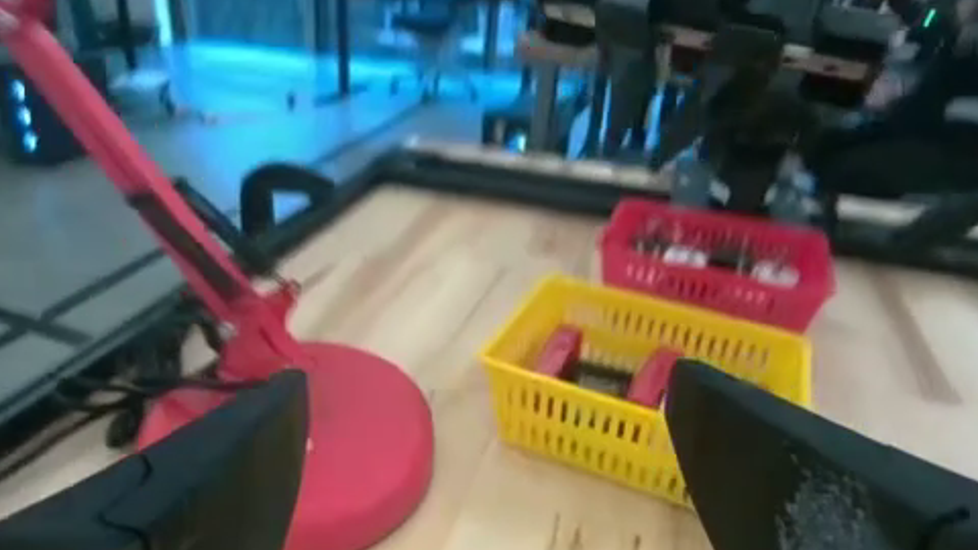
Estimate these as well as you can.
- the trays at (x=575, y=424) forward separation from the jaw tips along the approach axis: 18.3 cm
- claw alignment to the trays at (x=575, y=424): 5.7 cm right, then 12.5 cm down
